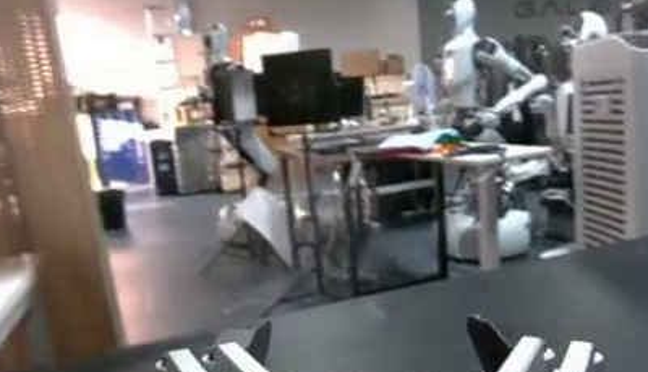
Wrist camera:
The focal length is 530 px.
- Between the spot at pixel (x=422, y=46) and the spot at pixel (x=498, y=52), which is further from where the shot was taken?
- The spot at pixel (x=422, y=46).
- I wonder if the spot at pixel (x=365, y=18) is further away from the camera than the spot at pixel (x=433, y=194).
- Yes.
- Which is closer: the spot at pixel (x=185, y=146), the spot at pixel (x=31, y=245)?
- The spot at pixel (x=31, y=245).
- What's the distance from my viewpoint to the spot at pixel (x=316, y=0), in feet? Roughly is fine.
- Approximately 21 feet.
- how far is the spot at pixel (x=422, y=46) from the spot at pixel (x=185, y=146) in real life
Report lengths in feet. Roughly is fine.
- Approximately 10 feet.
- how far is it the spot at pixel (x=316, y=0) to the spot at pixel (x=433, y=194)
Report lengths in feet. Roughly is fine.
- Approximately 11 feet.
